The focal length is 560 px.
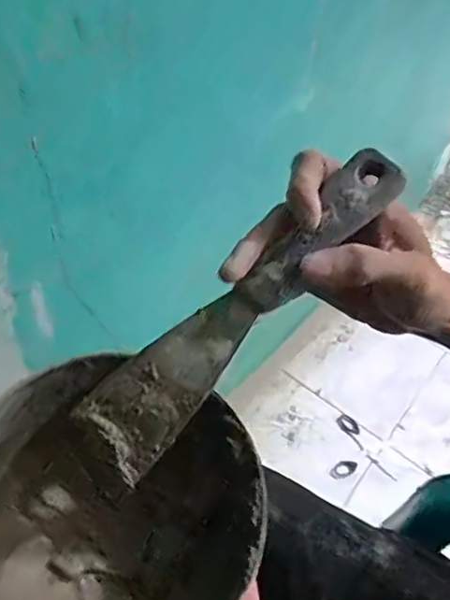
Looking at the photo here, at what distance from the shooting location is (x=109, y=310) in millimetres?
693

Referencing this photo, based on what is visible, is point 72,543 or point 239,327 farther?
point 72,543

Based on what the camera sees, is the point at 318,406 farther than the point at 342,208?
Yes

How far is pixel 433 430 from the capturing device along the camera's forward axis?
1168 millimetres

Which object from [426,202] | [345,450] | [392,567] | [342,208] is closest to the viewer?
[342,208]

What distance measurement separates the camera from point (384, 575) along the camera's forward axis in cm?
53.9

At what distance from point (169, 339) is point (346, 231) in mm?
103

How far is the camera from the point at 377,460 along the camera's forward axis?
1.129 meters

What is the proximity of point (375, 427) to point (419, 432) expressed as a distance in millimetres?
85

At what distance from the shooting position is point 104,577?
0.323m

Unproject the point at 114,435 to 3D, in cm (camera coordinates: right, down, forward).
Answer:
(-5.4, 6.5, 28.2)

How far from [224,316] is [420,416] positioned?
987mm

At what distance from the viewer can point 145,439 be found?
27.7cm

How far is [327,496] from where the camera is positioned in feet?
3.591

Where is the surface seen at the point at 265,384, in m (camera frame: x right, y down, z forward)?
(0.084, 0.175, 1.211)

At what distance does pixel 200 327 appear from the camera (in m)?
0.282

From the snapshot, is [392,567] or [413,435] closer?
[392,567]

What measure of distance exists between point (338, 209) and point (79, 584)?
0.244m

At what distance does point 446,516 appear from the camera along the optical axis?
0.557 meters

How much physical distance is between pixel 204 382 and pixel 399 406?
0.981m

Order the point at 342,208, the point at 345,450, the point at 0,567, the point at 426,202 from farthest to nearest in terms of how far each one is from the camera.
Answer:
the point at 426,202 → the point at 345,450 → the point at 0,567 → the point at 342,208

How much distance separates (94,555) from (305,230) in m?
0.216

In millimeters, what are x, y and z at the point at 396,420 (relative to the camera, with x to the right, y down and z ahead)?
(342, 237, 1171)
